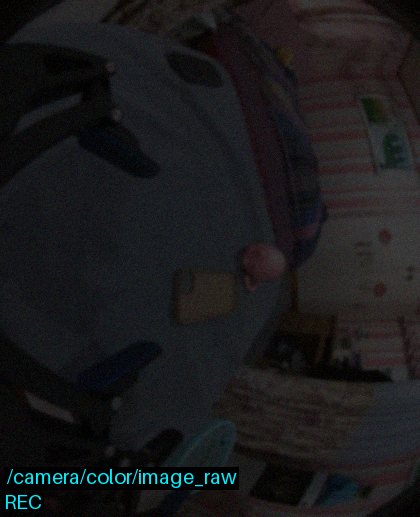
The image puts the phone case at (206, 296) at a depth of 30 cm.
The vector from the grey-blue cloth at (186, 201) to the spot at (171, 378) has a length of 25 cm.
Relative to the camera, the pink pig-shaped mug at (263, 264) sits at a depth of 38 cm.
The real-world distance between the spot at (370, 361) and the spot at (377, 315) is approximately 83 cm.
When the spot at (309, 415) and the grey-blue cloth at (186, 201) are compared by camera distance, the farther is the spot at (309, 415).
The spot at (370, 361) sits 165 cm from the camera.
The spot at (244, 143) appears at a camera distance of 43 cm.
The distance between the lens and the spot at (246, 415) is 92 cm.
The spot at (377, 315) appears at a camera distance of 215 cm.
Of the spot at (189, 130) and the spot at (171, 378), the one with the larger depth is the spot at (189, 130).
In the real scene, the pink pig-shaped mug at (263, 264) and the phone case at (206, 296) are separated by 14 cm, point to point.
